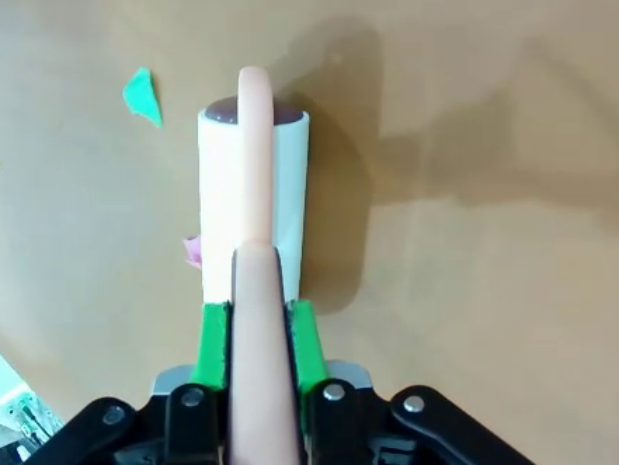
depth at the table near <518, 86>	17 cm
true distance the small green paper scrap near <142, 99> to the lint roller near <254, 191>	15 cm
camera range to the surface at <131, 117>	30 cm
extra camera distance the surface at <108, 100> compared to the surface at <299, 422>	19 cm
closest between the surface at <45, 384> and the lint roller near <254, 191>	the lint roller near <254, 191>
